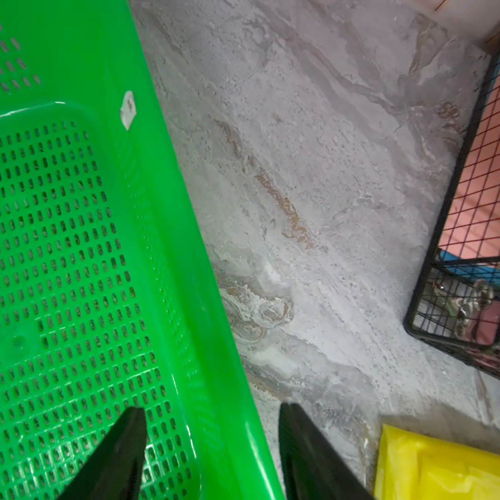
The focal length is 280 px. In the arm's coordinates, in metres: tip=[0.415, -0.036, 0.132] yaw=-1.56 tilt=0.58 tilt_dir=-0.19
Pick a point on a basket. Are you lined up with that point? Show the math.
Basket: pixel (20, 304)
Going straight down, the gripper lands at: (191, 343)
Gap right in the image: about -0.119 m
Gap up in the image: about 0.029 m
Image right, in the arm's axes = (cos(yaw), sin(yaw)) = (cos(-1.56), sin(-1.56)) = (0.011, -1.000)
Image up, in the arm's axes = (-sin(yaw), cos(yaw)) = (1.000, 0.011)
Move = gap right * image right + gap up * image up = -0.119 * (0.011, -1.000) + 0.029 * (1.000, 0.011) = (0.028, 0.119) m
Target = tip + move = (0.415, -0.036) + (0.028, 0.119) = (0.443, 0.083) m
Distance to move = sqrt(0.028^2 + 0.119^2) = 0.122 m
Lined up (within 0.02 m)? 0.122 >= 0.02, so no
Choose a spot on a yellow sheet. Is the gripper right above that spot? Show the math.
Yellow sheet: pixel (426, 467)
Going straight down, the gripper lands at: (191, 343)
Gap right in the image: about 0.171 m
Gap up in the image: about -0.085 m
Image right, in the arm's axes = (cos(yaw), sin(yaw)) = (cos(-1.56), sin(-1.56)) = (0.011, -1.000)
Image up, in the arm's axes = (-sin(yaw), cos(yaw)) = (1.000, 0.011)
Move = gap right * image right + gap up * image up = 0.171 * (0.011, -1.000) + (-0.085) * (1.000, 0.011) = (-0.083, -0.172) m
Target = tip + move = (0.415, -0.036) + (-0.083, -0.172) = (0.332, -0.208) m
Distance to move = sqrt((-0.083)^2 + (-0.172)^2) = 0.191 m
Lined up (within 0.02 m)? 0.191 >= 0.02, so no
